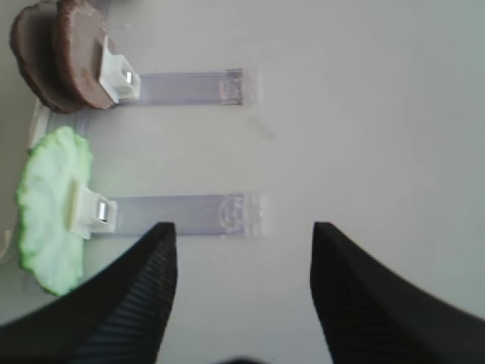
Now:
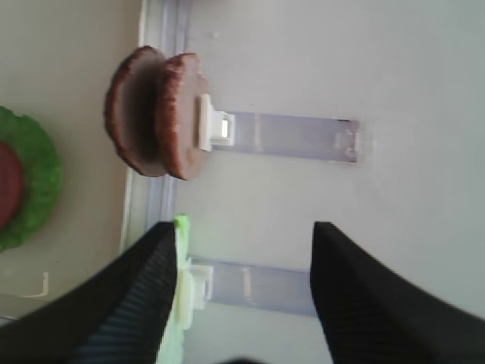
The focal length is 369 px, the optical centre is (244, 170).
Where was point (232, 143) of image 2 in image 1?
[137, 97]
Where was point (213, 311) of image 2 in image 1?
[116, 245]
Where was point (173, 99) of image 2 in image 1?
[67, 13]
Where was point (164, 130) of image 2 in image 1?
[59, 38]
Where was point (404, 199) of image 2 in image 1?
[285, 126]
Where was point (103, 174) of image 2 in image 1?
[17, 134]
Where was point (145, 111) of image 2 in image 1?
[49, 45]
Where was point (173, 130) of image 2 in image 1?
[67, 37]
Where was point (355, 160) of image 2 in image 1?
[241, 102]
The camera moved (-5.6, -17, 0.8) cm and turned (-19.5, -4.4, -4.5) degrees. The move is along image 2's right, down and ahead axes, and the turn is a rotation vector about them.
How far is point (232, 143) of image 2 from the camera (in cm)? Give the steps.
Same point in image 1: (137, 97)
Lens distortion: small
Corrected for the turn = (137, 97) rotated by (19.5, 4.4, 4.5) degrees = (166, -54)
Shift in y = -54 − 143 = -197 px
Pixels from centre = -54 − 170 = -224 px
Depth = (focal length × move down − pixels from centre × move ahead) / shift = (369 × (-17) − (-224) × 0.8) / (-197) = (-6273 − (-179.2)) / (-197) = -6093.8 / (-197) = 30.9 cm
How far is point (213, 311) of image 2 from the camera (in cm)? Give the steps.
Same point in image 1: (116, 245)
Lens distortion: small
Corrected for the turn = (116, 245) rotated by (19.5, 4.4, 4.5) degrees = (147, 109)
Shift in y = 109 − 311 = -202 px
Pixels from centre = 109 − 170 = -61 px
Depth = (focal length × move down − pixels from centre × move ahead) / shift = (369 × (-17) − (-61) × 0.8) / (-202) = (-6273 − (-48.8)) / (-202) = -6224.2 / (-202) = 30.8 cm
